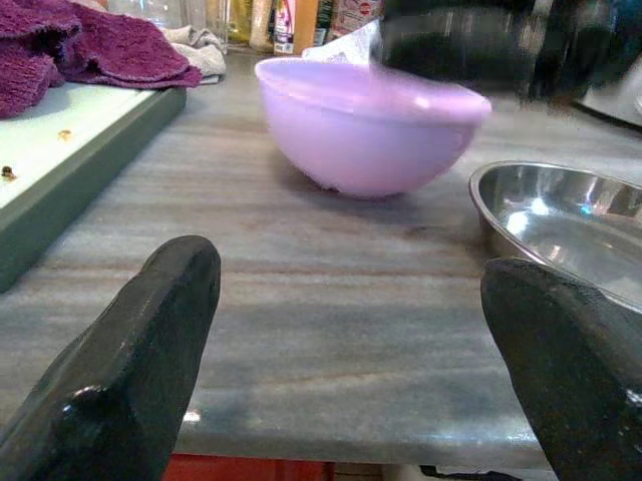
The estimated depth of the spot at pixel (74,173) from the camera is 19.3 centimetres.
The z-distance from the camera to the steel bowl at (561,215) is 24.6 centimetres.
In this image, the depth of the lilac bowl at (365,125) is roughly 18.2 centimetres.
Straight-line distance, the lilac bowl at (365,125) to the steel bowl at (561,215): 14.6 centimetres.
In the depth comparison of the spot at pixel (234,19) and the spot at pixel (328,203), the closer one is the spot at pixel (328,203).
